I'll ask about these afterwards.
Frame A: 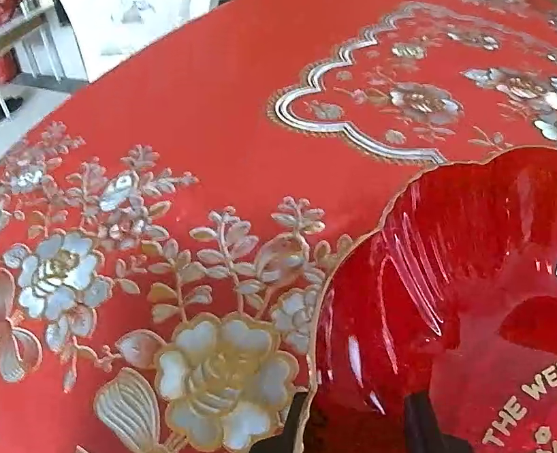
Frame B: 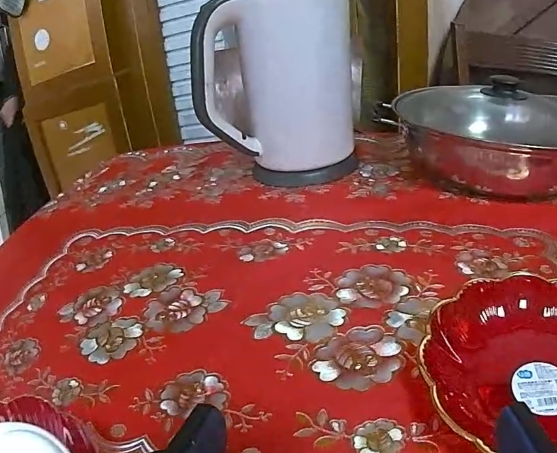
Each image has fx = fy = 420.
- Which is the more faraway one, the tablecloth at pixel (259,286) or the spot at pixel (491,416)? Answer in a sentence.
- As for the tablecloth at pixel (259,286) and the spot at pixel (491,416), the farther away is the tablecloth at pixel (259,286).
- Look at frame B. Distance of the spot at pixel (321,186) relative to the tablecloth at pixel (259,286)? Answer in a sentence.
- The estimated distance from the spot at pixel (321,186) to the tablecloth at pixel (259,286) is 19.0 centimeters.
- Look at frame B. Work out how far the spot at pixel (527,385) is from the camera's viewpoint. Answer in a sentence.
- The spot at pixel (527,385) sits 21.3 centimeters from the camera.
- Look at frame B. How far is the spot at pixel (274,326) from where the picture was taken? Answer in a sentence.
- The spot at pixel (274,326) lies at roughly 30.3 centimeters from the camera.
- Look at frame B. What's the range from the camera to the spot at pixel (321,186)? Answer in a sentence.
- From the lens, the spot at pixel (321,186) is about 49.8 centimeters away.
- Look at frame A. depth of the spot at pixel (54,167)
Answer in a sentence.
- Looking through the camera, the spot at pixel (54,167) is about 24.0 centimeters away.
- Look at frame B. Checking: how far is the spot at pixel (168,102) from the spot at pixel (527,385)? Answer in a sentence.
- The distance from the spot at pixel (168,102) to the spot at pixel (527,385) is 115.9 centimeters.
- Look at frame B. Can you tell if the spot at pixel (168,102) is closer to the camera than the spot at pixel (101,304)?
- no
